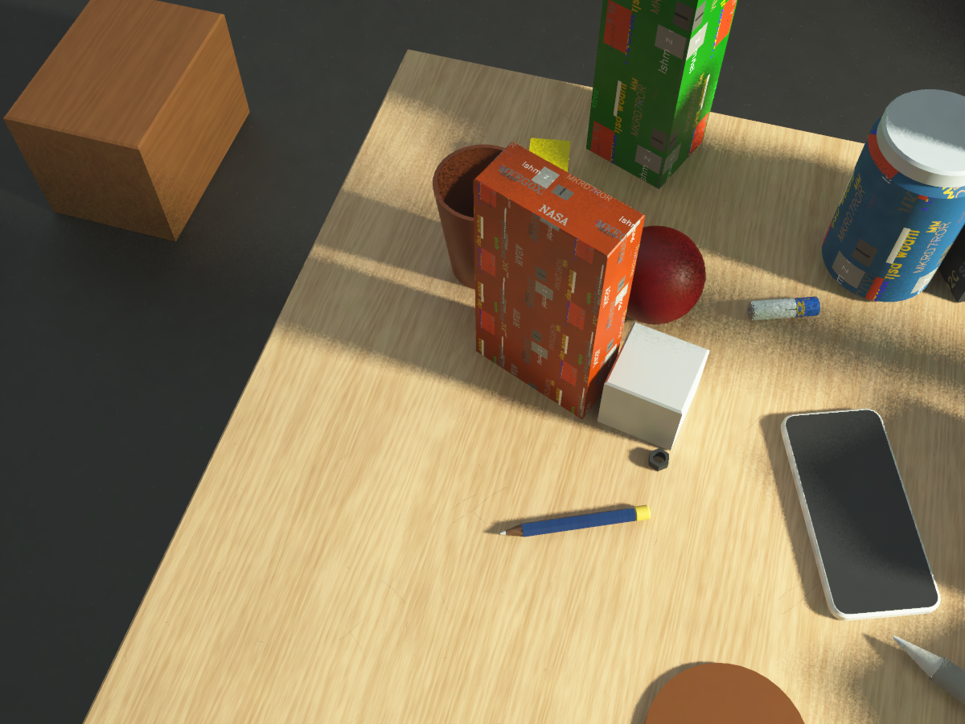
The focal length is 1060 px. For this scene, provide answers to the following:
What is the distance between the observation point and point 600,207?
600mm

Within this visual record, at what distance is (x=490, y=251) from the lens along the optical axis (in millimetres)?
656

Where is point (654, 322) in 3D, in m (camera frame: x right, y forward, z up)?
(0.123, 0.754, 0.028)

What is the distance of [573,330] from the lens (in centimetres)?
66.0

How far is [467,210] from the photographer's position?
0.791 m

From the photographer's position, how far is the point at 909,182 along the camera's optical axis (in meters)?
0.688

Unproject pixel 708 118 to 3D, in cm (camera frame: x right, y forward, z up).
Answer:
(18.1, 85.4, 19.6)

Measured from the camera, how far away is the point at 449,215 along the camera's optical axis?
72.1cm

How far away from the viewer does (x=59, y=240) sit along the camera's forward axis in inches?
77.59

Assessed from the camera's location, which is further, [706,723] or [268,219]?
[268,219]

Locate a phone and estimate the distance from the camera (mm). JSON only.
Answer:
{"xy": [858, 516], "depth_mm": 692}

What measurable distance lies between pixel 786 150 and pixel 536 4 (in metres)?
1.565

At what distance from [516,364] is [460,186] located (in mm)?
138

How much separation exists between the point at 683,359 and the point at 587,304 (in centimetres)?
10.6

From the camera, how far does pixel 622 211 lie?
23.55 inches

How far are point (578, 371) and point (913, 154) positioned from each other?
0.255 meters

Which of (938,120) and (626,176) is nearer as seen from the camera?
(938,120)

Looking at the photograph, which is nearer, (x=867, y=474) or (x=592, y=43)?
(x=867, y=474)

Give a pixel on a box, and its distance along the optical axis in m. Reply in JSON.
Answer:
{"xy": [551, 276], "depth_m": 0.632}
